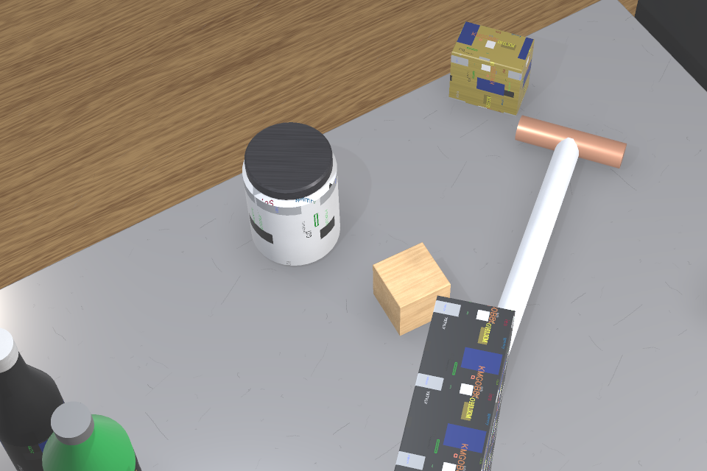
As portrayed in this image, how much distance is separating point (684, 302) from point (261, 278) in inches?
16.04

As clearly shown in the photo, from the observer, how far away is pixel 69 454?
101.1cm

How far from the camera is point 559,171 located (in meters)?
1.337

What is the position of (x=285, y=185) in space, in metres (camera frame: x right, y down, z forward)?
(-0.062, -0.046, 1.212)

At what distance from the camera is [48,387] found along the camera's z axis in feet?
3.525

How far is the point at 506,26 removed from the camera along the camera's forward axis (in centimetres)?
244.5

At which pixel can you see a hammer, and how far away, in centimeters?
(550, 199), 131.8 centimeters

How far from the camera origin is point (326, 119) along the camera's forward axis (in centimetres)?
233.4

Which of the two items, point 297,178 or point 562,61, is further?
point 562,61

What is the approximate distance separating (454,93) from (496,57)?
75mm

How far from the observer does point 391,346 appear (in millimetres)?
1260

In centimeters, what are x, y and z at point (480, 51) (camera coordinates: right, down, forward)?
(12.9, -18.7, 136.1)

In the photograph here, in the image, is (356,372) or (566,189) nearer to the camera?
(356,372)

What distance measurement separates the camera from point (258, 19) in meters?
2.467

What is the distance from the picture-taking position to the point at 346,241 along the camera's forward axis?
52.23 inches

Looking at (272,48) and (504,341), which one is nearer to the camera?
(504,341)

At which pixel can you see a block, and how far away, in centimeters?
(409, 287), 123.4 centimeters

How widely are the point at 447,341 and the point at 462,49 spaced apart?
1.733 ft

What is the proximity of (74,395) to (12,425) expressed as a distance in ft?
0.587
